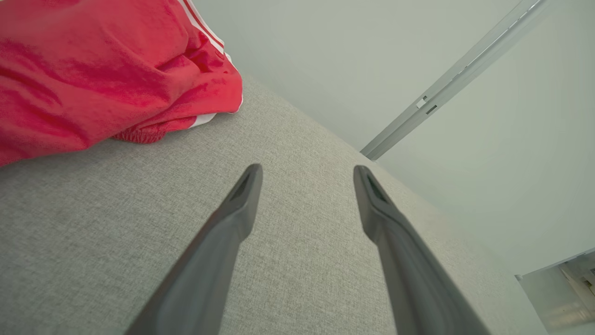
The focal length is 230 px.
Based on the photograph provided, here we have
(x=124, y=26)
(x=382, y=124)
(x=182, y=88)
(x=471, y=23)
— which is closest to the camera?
(x=124, y=26)

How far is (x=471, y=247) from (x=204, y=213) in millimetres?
547

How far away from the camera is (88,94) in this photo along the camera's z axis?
13.2 cm

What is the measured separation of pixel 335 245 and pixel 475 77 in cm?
66.1

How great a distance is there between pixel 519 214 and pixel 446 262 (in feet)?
2.549

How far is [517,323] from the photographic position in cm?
37.4

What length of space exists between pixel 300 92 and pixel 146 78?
1.894 ft

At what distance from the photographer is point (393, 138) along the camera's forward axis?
2.462ft

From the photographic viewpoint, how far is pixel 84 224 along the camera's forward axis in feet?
0.442

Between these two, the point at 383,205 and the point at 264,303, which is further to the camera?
the point at 264,303

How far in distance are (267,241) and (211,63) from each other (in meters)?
0.214

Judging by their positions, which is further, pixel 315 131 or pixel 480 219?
pixel 480 219

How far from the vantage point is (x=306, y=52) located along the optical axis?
634mm

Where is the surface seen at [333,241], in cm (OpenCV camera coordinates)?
(3.8, 8.5, 23.8)

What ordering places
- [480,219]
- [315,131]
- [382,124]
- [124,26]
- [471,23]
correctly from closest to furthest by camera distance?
[124,26], [315,131], [471,23], [382,124], [480,219]

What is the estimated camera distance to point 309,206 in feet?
0.827

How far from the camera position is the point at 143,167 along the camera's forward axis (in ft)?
0.579

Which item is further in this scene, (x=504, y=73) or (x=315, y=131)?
(x=504, y=73)

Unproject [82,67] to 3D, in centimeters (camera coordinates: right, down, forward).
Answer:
(-13.3, -5.7, 13.4)

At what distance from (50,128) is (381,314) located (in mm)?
291

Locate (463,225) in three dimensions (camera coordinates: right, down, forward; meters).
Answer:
(0.678, 0.266, 0.907)

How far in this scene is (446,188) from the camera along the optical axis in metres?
0.820

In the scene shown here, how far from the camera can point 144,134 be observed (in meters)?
0.179
